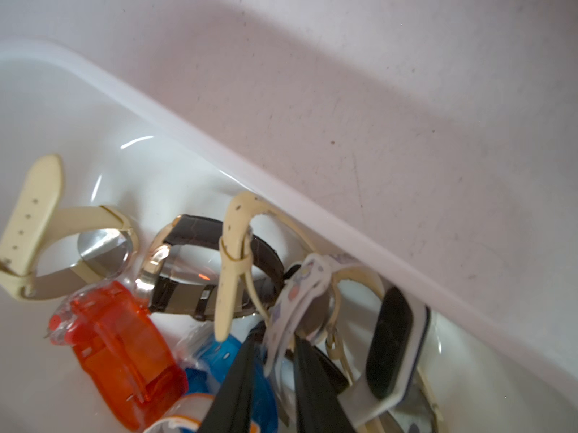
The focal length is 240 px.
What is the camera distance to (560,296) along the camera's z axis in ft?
0.393

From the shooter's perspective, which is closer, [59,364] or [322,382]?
[322,382]

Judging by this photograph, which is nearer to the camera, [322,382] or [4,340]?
[322,382]

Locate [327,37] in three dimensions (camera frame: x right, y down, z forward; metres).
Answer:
(0.017, -0.077, 0.112)

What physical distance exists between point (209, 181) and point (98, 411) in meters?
0.132

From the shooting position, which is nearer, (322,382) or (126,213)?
(322,382)

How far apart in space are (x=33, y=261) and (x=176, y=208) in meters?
0.059

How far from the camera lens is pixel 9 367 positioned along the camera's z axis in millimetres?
119

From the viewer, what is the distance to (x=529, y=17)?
103 mm

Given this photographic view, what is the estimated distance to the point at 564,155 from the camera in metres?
0.110

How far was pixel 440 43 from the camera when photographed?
10.8 cm

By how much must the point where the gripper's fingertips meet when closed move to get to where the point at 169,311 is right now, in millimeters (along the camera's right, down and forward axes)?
(-60, -4, 29)

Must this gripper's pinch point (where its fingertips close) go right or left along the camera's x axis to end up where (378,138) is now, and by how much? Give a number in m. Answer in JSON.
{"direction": "right", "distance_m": 0.045}

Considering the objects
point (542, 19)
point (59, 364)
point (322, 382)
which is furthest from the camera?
point (59, 364)

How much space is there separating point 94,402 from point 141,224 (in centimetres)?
9.5

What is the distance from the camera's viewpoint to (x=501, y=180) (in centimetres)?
11.4

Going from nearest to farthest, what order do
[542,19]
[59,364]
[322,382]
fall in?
[322,382], [542,19], [59,364]

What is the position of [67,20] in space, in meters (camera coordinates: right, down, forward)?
(-0.119, -0.098, 0.125)

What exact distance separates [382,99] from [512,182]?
0.069 meters

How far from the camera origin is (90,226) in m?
0.115

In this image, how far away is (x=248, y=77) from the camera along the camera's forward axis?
119mm

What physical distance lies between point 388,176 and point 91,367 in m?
0.191

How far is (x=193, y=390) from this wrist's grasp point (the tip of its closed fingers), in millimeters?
45

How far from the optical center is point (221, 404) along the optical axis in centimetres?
6.4

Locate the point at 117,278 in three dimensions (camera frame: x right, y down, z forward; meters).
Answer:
(-0.104, 0.035, 0.144)

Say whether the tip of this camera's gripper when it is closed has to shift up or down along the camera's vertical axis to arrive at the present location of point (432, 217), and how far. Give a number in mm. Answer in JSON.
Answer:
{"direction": "up", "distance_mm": 50}
